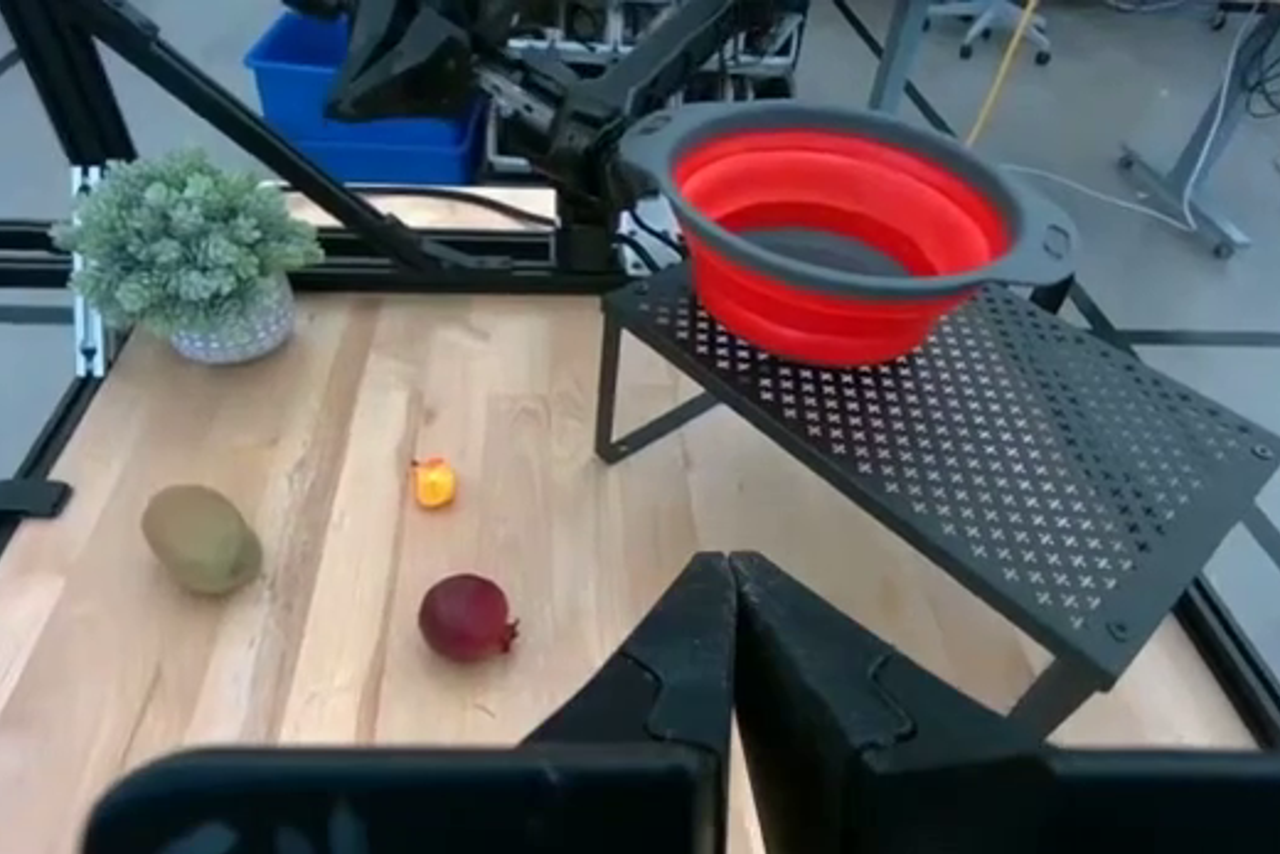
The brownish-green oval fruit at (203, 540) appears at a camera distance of 17.3 inches.
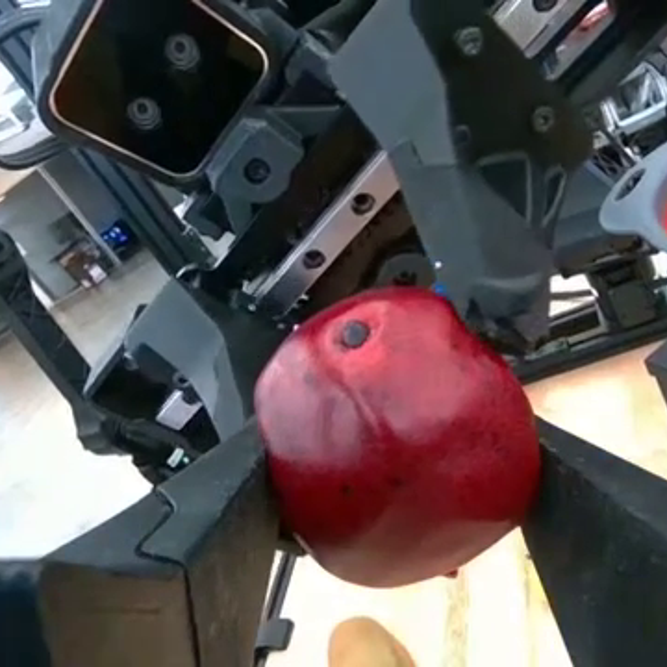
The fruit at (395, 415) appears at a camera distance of 3.1 inches.
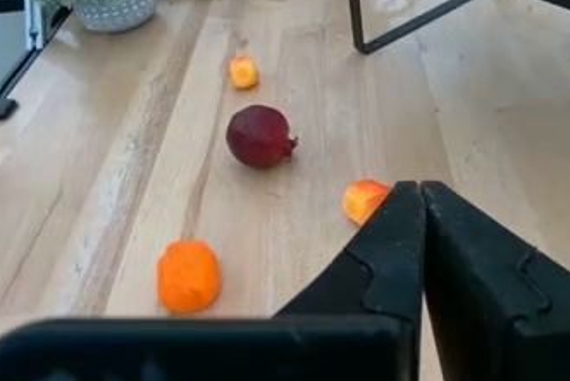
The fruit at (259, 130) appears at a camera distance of 16.5 inches.
